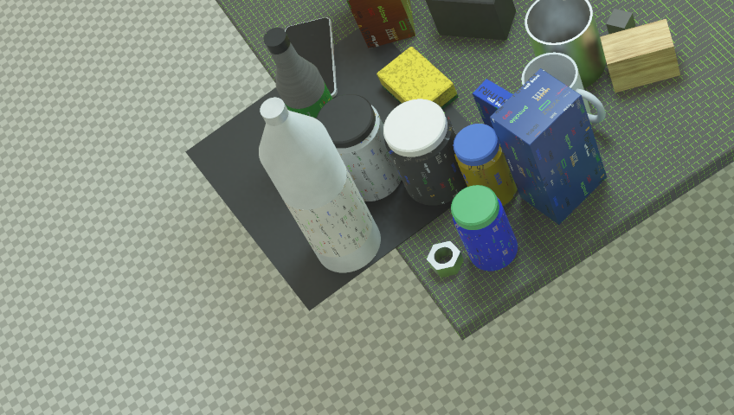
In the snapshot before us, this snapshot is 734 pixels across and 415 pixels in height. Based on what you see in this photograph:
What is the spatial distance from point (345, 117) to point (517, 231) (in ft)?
0.862

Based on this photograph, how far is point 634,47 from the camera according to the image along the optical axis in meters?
2.261

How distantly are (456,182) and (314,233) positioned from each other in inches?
7.98

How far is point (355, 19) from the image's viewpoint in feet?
7.914

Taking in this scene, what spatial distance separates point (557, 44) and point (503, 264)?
294mm

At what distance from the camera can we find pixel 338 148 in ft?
7.292

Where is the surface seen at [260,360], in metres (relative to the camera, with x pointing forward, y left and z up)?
(3.089, 0.187, -0.271)

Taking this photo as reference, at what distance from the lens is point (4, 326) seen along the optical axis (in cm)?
329.1

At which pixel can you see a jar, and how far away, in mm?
[484, 227], 2134 mm

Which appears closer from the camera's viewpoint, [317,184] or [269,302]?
[317,184]

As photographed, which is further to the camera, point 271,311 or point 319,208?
point 271,311

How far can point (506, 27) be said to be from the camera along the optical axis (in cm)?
240.0

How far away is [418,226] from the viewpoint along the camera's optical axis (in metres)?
2.281

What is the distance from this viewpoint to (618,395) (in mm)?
2857

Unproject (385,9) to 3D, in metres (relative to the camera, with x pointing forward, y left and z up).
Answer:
(2.403, -0.026, 0.271)

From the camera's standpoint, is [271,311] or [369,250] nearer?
[369,250]

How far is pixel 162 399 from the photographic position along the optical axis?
3104 mm

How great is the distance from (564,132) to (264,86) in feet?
4.571
